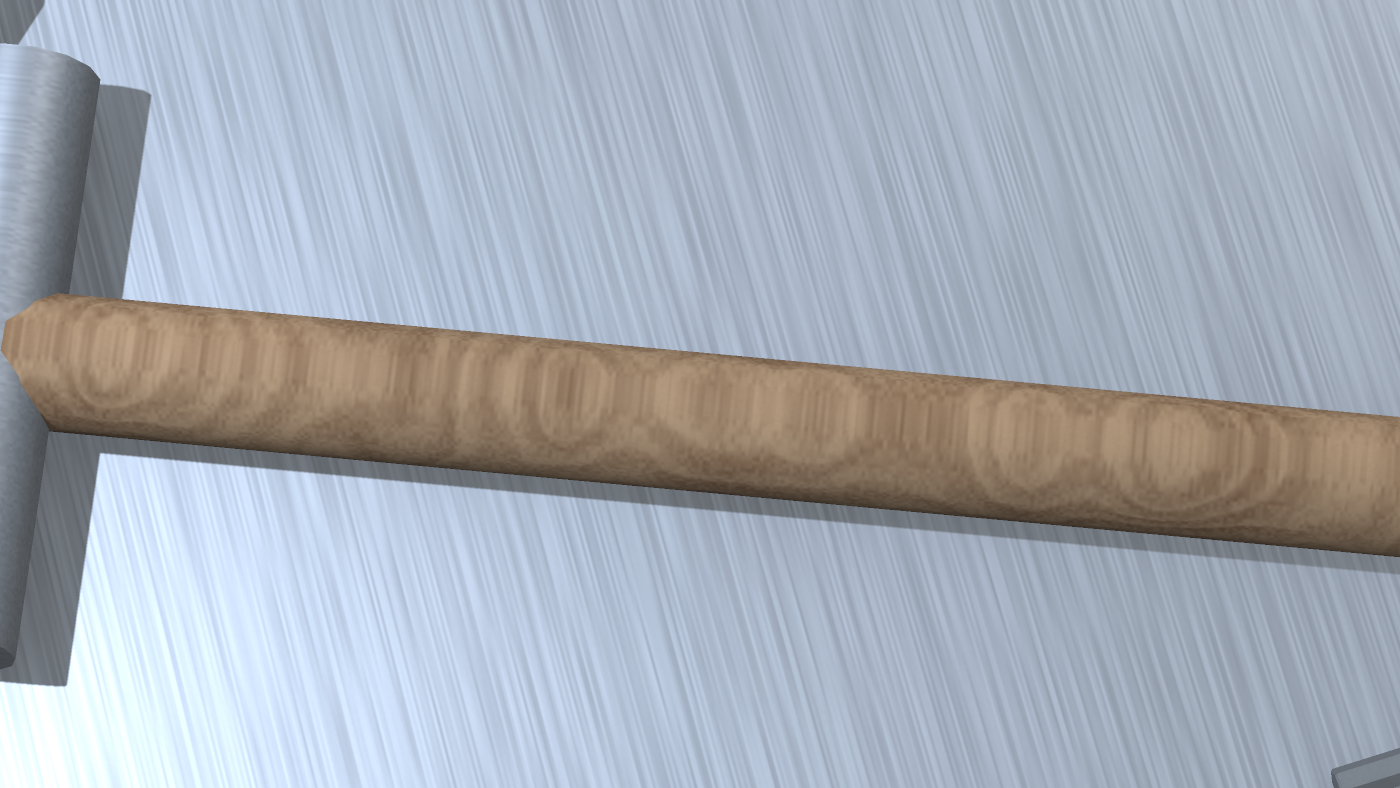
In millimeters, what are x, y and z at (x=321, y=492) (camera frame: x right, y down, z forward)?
(-68, 18, 931)

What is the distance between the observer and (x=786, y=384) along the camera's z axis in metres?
0.911

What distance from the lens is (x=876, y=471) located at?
90.9 cm

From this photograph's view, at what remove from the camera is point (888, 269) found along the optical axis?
94.4 cm

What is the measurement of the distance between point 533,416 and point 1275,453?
0.130 meters

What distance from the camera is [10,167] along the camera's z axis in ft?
3.028

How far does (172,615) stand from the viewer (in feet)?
3.032

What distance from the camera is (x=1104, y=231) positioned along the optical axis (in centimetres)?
94.6

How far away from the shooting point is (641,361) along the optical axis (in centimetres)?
91.4

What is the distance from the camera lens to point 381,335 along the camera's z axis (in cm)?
91.6

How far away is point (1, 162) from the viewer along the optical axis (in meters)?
0.923

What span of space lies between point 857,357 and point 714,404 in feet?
0.132

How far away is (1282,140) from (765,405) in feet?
0.379

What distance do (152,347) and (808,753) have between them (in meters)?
0.137

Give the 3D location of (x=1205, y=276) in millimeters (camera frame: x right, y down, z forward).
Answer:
(92, -21, 943)

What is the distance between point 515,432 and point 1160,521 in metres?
0.115

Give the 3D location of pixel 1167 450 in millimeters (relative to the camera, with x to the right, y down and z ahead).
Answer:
(82, 10, 906)

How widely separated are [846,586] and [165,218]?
14.3cm
